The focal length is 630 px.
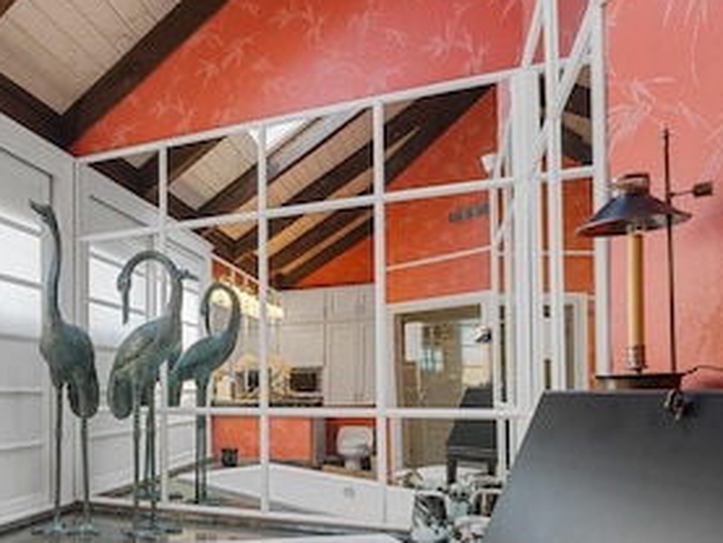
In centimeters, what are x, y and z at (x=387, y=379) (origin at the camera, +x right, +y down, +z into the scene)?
(8, 47, 273)

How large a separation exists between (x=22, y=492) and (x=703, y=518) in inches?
103

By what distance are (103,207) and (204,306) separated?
845mm

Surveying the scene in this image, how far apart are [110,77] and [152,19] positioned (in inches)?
12.8

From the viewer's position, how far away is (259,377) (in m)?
2.81

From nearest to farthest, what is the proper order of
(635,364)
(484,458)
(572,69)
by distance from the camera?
(635,364)
(572,69)
(484,458)

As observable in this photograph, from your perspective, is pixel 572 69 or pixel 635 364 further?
pixel 572 69

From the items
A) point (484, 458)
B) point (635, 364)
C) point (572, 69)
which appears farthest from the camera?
point (484, 458)

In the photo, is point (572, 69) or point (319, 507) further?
point (319, 507)

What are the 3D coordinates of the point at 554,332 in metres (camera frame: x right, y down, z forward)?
(0.54, 0.21, 2.11)

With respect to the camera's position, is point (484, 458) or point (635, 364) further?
point (484, 458)

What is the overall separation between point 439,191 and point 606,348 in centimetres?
131

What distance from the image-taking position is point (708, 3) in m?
1.33

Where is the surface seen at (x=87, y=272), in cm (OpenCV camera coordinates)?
(-137, 0, 298)

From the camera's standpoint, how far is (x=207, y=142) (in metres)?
3.11

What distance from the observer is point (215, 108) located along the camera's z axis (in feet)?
10.2

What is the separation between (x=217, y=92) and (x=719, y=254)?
2.41 metres

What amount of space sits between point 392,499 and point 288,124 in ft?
5.59

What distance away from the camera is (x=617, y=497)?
3.23 feet

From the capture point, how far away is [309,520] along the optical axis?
8.29 ft

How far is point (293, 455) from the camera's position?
2764 mm

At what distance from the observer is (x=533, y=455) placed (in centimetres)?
120

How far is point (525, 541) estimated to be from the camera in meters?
1.09
